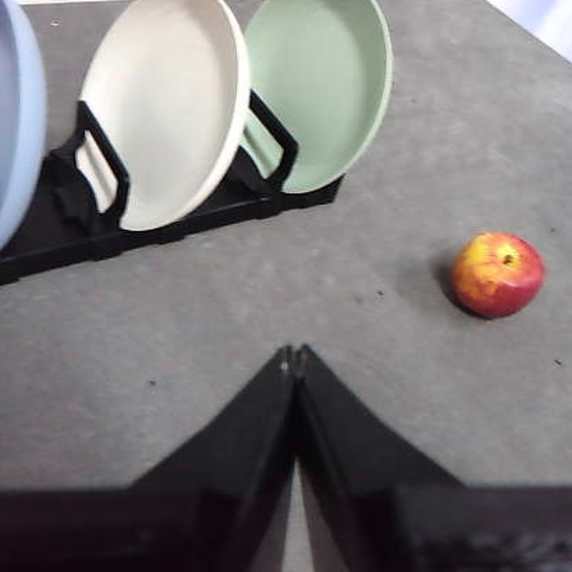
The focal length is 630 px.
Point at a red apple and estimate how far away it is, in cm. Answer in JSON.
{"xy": [500, 274], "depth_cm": 52.6}
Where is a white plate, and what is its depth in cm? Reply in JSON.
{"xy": [166, 103], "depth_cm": 53.9}
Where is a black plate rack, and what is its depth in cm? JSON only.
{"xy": [49, 231], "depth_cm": 51.4}
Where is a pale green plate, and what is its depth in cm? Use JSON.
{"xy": [315, 77], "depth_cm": 59.7}
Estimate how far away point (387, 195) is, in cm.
66.1
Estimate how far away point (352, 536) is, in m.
0.074
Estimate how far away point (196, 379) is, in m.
0.457
